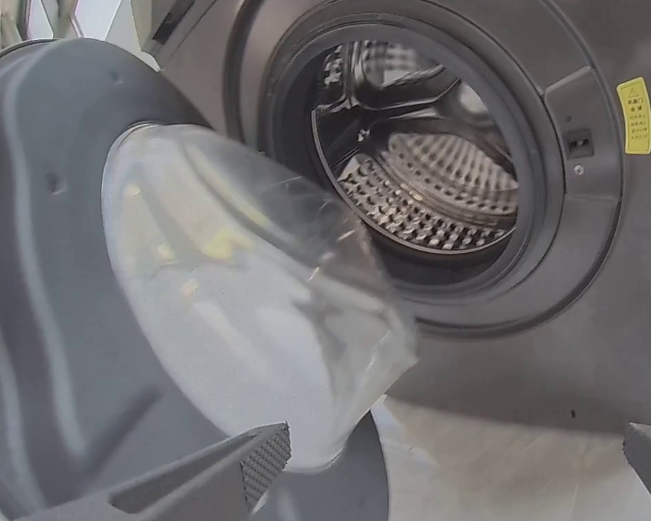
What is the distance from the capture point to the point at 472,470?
497 mm

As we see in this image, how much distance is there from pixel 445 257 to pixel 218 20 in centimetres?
38.6

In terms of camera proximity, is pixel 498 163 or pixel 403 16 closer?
pixel 403 16

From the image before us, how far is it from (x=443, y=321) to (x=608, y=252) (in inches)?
9.30

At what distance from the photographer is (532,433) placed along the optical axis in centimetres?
48.2

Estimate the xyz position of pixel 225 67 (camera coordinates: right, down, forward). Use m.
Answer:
(-0.126, -0.216, 0.394)

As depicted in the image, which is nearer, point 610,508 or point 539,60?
point 539,60

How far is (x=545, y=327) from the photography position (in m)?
0.337

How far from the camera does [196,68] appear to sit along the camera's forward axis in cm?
42.7

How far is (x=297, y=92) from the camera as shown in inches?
14.80

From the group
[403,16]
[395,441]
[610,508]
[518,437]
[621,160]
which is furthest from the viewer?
[395,441]

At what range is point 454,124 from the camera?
555 mm

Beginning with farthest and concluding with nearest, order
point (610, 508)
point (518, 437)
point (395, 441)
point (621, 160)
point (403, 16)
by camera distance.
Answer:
1. point (395, 441)
2. point (518, 437)
3. point (610, 508)
4. point (403, 16)
5. point (621, 160)

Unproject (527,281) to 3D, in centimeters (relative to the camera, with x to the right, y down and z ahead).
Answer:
(19.9, 2.2, 31.8)

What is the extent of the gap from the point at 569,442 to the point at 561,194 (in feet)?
1.401

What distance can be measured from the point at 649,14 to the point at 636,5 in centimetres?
1.0

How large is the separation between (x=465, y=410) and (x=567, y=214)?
445mm

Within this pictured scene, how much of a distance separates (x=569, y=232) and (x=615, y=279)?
0.065 meters

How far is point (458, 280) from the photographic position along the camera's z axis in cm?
39.1

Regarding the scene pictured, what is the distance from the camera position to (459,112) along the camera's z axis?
0.537m

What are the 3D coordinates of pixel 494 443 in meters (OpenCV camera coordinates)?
(0.262, 0.313, 0.513)

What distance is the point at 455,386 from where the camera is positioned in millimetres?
530

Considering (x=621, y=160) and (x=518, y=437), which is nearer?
(x=621, y=160)
